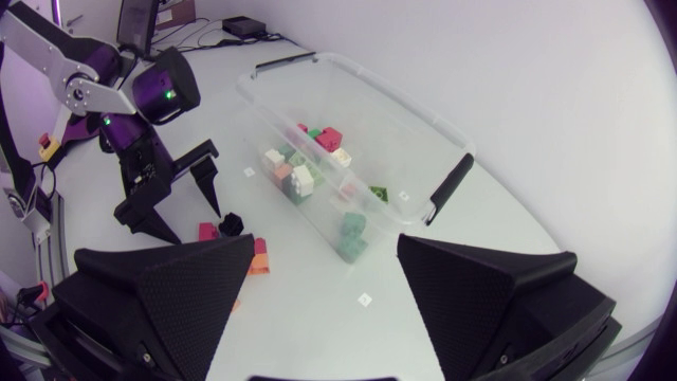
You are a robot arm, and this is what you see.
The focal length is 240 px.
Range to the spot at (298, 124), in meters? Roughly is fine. 0.40 meters.
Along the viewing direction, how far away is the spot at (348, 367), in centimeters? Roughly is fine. 23 centimeters.
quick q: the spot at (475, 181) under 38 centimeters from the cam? No.
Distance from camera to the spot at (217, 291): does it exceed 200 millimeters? No.
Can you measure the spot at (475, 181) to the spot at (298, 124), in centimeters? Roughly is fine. 41 centimeters.
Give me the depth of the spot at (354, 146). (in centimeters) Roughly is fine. 42 centimeters.
